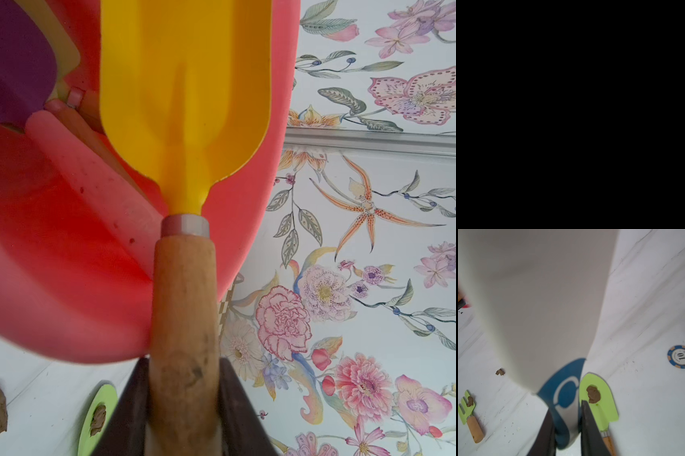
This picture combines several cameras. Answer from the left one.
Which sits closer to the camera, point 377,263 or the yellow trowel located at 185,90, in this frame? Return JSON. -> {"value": "yellow trowel located at 185,90"}
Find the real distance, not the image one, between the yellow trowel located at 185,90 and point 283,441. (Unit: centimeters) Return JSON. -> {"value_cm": 79.6}
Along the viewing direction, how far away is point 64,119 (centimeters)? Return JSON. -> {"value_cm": 13.4}
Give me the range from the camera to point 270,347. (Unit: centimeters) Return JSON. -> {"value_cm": 70.8}
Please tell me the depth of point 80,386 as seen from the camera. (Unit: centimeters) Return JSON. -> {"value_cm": 29.9}
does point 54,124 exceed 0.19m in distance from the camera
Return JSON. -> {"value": false}
